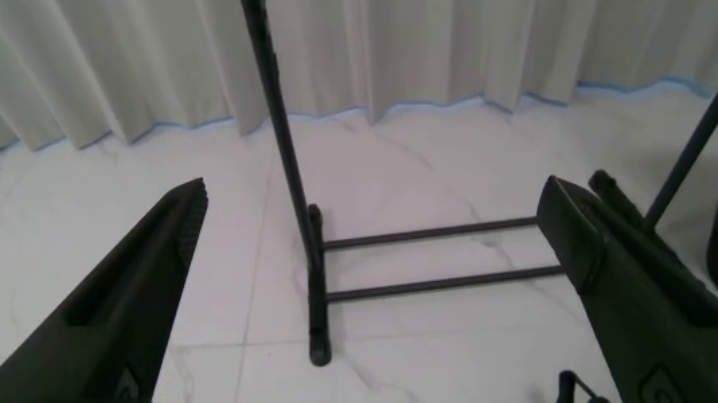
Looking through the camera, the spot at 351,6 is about 1184 mm away.
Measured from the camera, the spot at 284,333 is 859 mm away.
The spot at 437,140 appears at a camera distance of 1303 mm.
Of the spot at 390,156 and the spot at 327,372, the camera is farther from the spot at 390,156.
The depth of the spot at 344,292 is 907 mm.
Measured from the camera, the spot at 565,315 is 857 mm away.
